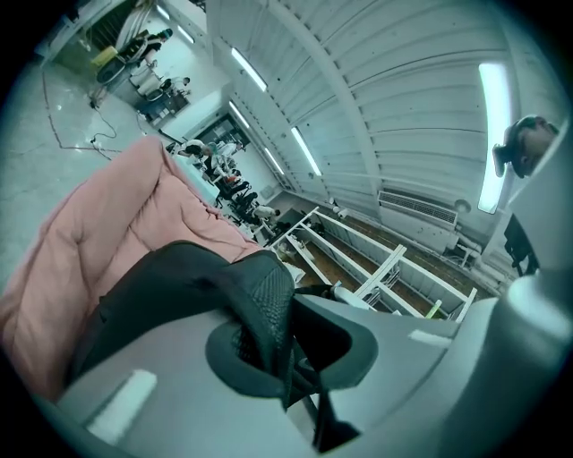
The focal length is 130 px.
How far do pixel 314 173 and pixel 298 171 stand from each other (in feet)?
4.454

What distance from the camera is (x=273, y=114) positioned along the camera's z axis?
314.1cm

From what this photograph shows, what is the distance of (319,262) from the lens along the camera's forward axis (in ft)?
9.024

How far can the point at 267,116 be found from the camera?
344.8 centimetres

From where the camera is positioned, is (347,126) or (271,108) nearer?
(347,126)

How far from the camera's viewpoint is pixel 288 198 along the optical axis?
4.934 metres

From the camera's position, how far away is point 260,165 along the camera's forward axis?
15.654 ft

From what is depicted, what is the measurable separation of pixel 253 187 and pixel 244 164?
93.7 cm

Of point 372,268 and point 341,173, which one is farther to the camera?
point 341,173

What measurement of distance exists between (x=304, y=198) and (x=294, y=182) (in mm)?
833

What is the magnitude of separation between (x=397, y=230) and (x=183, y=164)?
326.8 centimetres

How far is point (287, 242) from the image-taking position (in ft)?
9.673

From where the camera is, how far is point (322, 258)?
2.766 metres

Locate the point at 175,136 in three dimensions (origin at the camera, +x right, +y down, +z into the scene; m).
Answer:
(-3.920, -3.272, 3.427)

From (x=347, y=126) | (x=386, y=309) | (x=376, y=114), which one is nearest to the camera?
(x=376, y=114)

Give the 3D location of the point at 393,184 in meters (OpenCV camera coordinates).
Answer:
(1.816, -0.743, 1.877)

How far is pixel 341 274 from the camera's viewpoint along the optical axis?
2287mm
